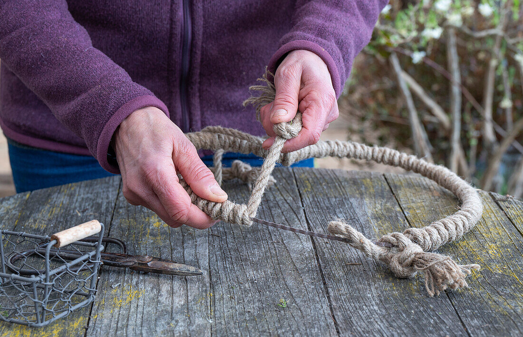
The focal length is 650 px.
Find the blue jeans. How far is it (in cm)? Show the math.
Position in the image: (80, 167)
Endpoints: (11, 168), (313, 160)
Apparent size = sqrt((313 - 11)^2 + (168 - 160)^2) = 302 px
Real size ≈ 35.8 cm
Distance = focal length * real size / apparent size = 650 * 35.8 / 302 = 77.1 cm
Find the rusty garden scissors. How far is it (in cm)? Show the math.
Position in the image: (108, 260)
Endpoints: (10, 255), (202, 273)
Apparent size = sqrt((202 - 10)^2 + (273 - 255)^2) = 193 px
Real size ≈ 16.0 cm
Distance = focal length * real size / apparent size = 650 * 16.0 / 193 = 53.9 cm
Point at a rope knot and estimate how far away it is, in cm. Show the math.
Position in the image: (408, 259)
Endpoints: (329, 226), (466, 282)
Apparent size = sqrt((466 - 329)^2 + (282 - 226)^2) = 148 px
Real size ≈ 12.0 cm
Distance = focal length * real size / apparent size = 650 * 12.0 / 148 = 52.7 cm
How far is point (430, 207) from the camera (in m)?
0.66
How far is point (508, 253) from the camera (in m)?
0.57
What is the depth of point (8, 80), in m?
0.75
